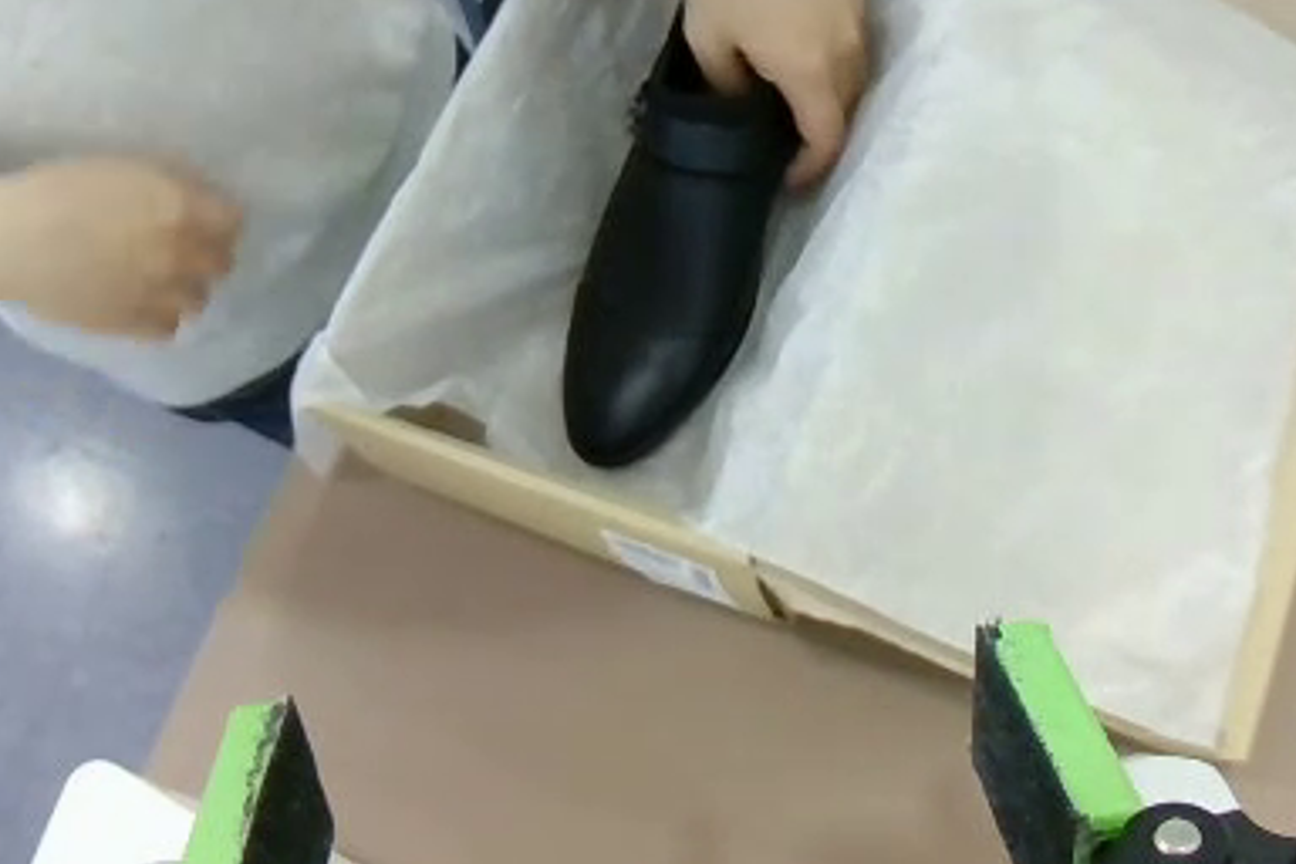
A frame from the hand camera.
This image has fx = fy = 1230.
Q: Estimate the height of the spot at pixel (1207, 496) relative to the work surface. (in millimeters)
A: 28
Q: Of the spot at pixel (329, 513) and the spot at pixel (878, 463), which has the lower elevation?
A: spot at pixel (329, 513)
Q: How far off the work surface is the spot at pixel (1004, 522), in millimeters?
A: 80
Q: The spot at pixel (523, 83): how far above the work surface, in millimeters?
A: 84
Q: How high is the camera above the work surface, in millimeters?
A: 547
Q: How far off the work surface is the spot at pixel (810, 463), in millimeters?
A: 122
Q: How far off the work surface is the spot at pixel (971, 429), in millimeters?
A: 92
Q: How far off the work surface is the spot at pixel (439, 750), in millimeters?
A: 0
